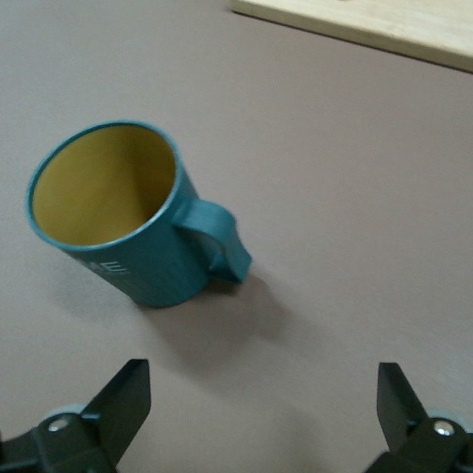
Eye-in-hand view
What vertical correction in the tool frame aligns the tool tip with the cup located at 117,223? The up/down move of the end effector in its own frame that lines it up with the cup located at 117,223 is 6.3 cm up.
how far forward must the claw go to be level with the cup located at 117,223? The cup located at 117,223 lies ahead of the gripper tips, along the gripper axis, by 10.3 cm.
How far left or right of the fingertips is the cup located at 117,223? To be in line with the cup located at 117,223, the fingertips should slide 10.6 cm to the left.
